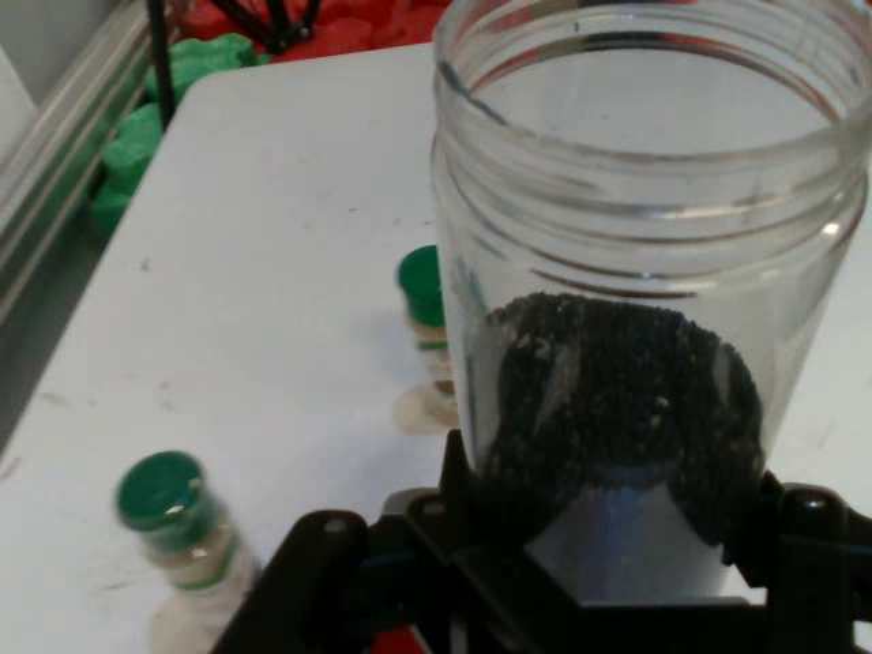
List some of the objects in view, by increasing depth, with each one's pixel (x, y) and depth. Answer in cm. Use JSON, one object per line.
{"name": "green plastic object", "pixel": [165, 499], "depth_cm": 32.2}
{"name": "green plastic object", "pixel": [418, 278], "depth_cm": 39.2}
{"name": "green plastic object", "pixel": [108, 207], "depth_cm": 85.0}
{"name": "red plastic object", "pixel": [350, 34], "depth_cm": 95.3}
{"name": "green plastic object", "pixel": [191, 60], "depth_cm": 96.9}

